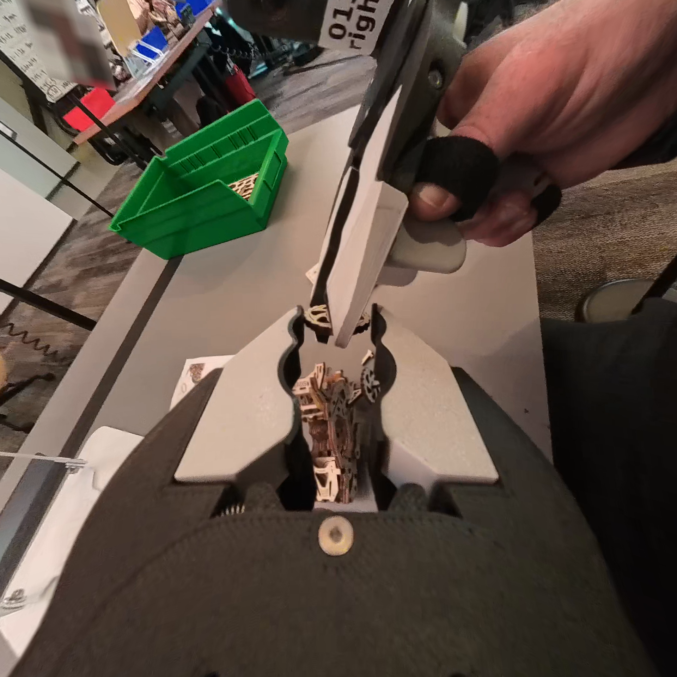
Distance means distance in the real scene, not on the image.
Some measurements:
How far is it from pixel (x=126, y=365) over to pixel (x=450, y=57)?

~55.4 centimeters

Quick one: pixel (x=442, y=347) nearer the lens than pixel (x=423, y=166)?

no

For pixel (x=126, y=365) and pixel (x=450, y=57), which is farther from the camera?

pixel (x=126, y=365)

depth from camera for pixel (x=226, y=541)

~4.8 centimeters

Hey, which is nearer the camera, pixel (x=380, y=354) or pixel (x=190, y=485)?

pixel (x=190, y=485)

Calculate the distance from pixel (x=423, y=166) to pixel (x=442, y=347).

~17.5 centimeters

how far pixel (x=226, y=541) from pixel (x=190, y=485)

~1.8 centimeters

